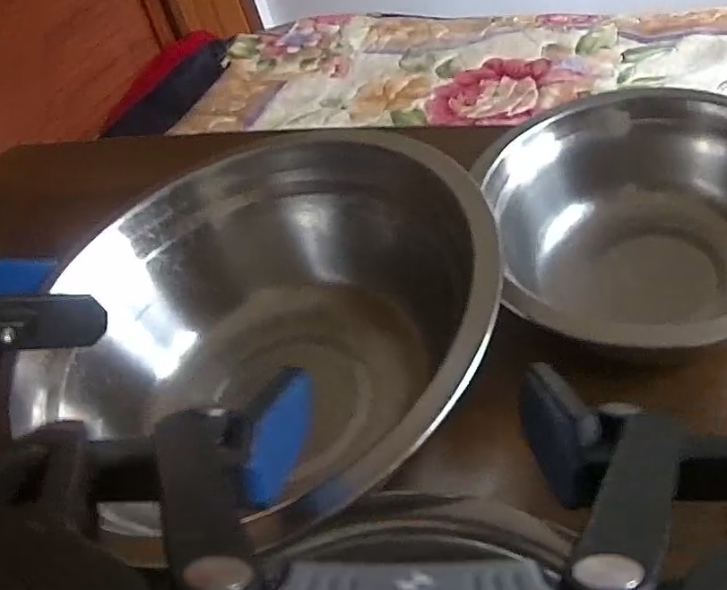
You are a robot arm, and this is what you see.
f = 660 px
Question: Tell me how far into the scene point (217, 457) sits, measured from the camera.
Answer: ~83 mm

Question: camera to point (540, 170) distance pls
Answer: ~228 mm

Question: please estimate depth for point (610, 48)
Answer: ~1022 mm

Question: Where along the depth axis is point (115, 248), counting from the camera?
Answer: ~200 mm

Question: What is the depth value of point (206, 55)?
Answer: ~1261 mm

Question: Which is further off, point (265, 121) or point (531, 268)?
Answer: point (265, 121)

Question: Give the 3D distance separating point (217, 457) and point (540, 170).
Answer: ~179 mm

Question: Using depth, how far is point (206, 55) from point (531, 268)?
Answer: ~1201 mm

